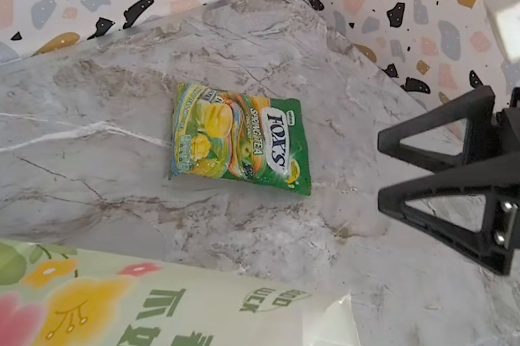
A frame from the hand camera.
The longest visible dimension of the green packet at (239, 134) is 0.159 metres.
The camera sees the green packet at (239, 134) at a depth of 0.508 metres.
